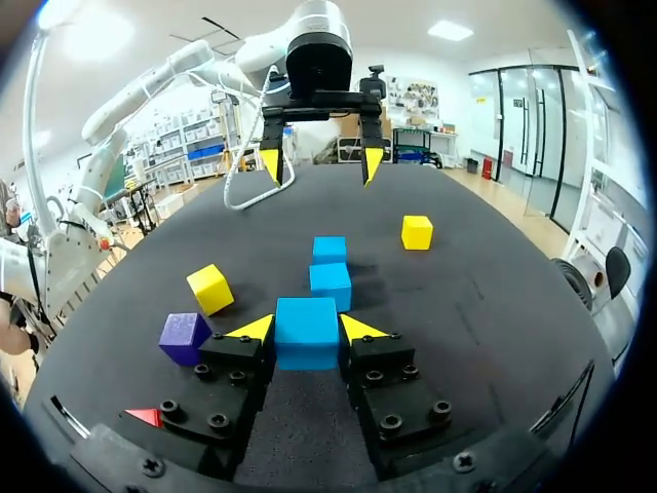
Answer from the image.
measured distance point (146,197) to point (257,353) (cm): 165.7
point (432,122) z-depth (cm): 359.3
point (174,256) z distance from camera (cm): 25.8
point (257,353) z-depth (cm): 6.7
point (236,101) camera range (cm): 356.9
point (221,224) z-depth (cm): 33.2
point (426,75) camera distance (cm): 308.4
